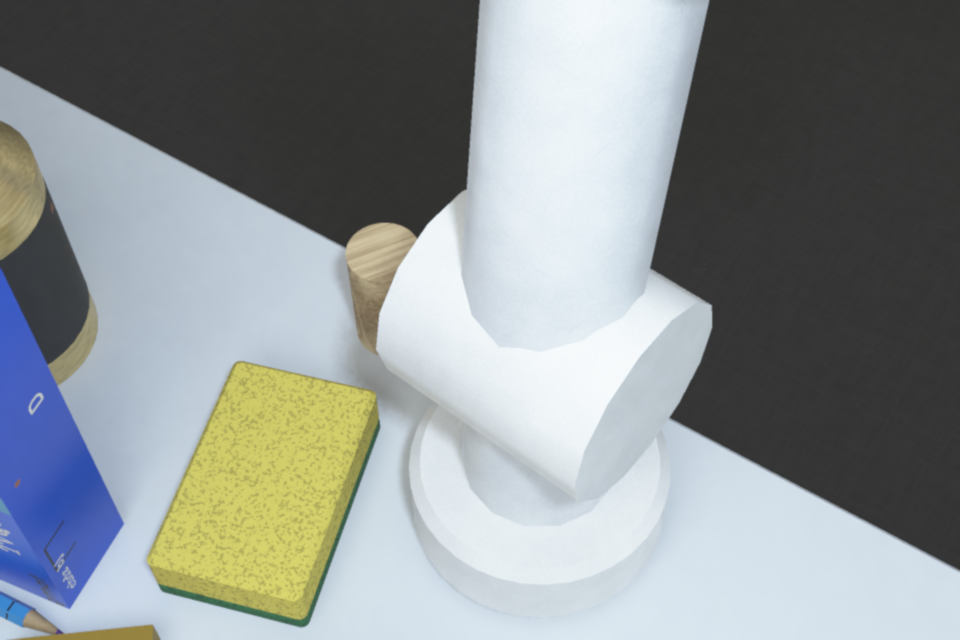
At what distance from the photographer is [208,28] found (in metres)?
1.80

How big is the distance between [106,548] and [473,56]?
1330 mm

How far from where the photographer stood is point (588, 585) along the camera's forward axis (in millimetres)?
474

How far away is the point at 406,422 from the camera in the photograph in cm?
54.0

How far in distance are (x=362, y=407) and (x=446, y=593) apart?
0.07 metres

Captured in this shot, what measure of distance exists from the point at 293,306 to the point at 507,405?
194 mm

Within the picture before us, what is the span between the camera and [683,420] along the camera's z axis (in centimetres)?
145.1

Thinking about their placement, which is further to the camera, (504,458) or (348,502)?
(348,502)

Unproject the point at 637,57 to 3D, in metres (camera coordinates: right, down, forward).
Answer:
(0.035, -0.059, 0.314)

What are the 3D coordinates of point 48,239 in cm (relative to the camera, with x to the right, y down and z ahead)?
(-15.7, -2.9, 50.8)

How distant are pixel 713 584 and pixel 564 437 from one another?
0.14 meters

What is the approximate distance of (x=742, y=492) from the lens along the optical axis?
520 mm

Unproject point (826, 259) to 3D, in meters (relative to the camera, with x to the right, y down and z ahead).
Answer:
(0.389, -0.068, 1.570)

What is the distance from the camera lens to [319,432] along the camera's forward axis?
0.51 metres

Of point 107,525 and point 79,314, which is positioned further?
point 79,314

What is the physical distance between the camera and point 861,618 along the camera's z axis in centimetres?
49.1

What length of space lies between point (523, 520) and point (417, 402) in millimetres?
91

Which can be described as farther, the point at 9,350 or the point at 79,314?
the point at 79,314

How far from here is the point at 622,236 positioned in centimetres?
36.2

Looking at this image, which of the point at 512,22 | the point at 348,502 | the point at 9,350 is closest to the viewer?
the point at 512,22

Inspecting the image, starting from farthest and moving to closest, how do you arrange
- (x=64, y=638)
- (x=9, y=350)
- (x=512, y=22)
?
(x=64, y=638)
(x=9, y=350)
(x=512, y=22)

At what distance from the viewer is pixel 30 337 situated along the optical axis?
0.41 m

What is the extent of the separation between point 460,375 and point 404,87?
53.74 inches
